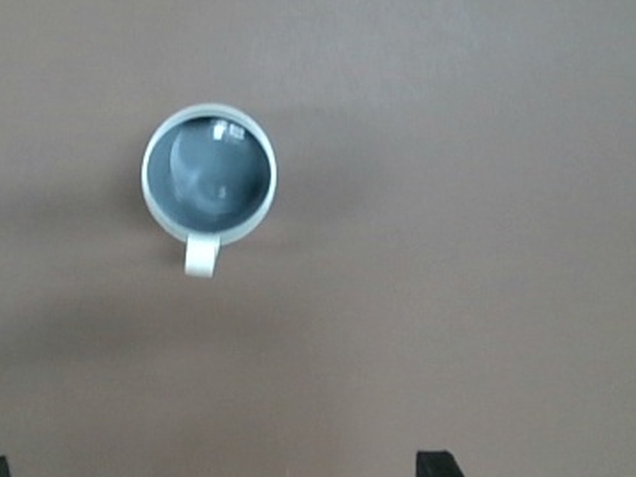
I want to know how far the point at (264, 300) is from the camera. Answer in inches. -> About 20.9 inches
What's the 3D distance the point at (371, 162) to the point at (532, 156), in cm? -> About 12.1 centimetres
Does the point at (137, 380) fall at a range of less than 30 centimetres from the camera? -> No
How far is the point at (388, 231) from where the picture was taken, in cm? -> About 52.9 centimetres
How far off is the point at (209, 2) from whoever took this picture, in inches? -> About 19.2 inches
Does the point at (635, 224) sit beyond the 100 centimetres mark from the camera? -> No
